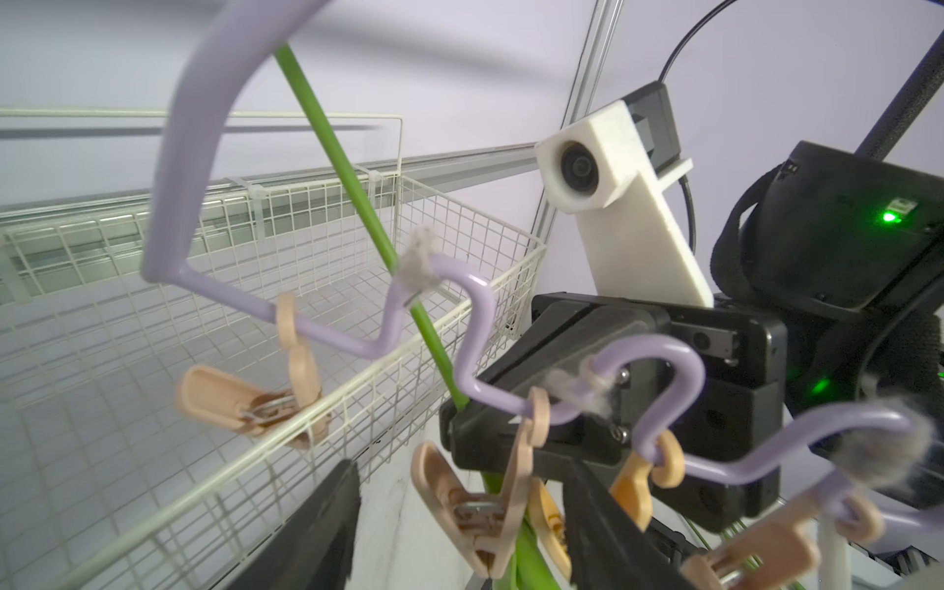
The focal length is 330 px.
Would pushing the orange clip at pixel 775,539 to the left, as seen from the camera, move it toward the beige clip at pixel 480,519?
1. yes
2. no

1

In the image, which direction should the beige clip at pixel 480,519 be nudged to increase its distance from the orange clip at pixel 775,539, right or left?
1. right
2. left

2

